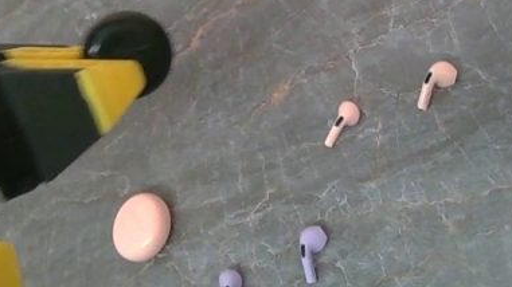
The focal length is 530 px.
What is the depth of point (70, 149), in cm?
25.4
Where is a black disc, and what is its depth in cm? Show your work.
Position in the image: (125, 35)
Opposite edges: (96, 22), (168, 72)
Size in the image = √((168 - 96)² + (72 - 22)²) = 88 px
Actual size ≈ 4.7 cm
Depth = focal length · actual size / size in the image = 530 · 4.7 / 88 = 28.3 cm
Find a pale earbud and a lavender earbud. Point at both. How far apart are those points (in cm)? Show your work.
Pale earbud: pixel (441, 75), depth ≈ 31.6 cm
Lavender earbud: pixel (313, 239), depth ≈ 31.8 cm
Offset in the image plane ≈ 12.5 cm
Depth offset = 31.8 - 31.6 = 0.2 cm
Distance = √(offset in the image plane² + depth offset²) = √(12.5² + 0.2²) = 12.5 cm
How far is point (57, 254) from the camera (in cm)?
44.7
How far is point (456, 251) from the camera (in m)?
0.282
